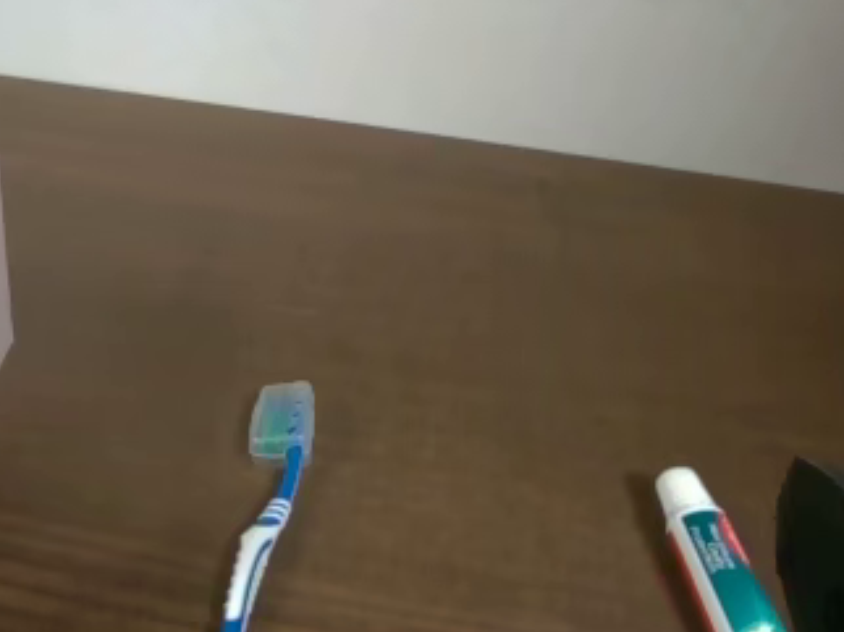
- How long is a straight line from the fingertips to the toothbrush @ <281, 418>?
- 244 millimetres
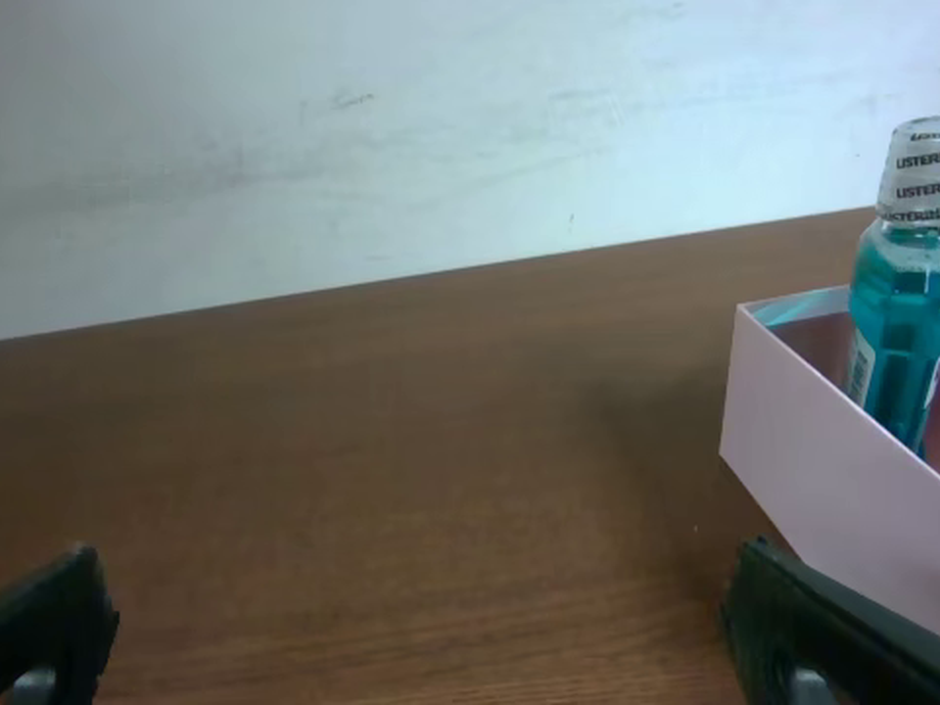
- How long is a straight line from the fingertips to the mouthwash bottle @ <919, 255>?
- 247 millimetres
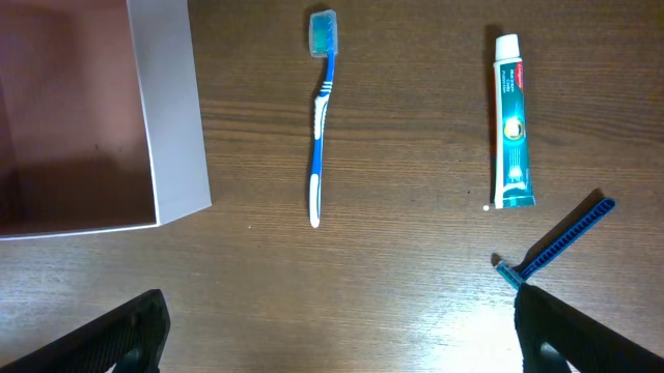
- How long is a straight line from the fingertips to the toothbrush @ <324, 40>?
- 251 millimetres
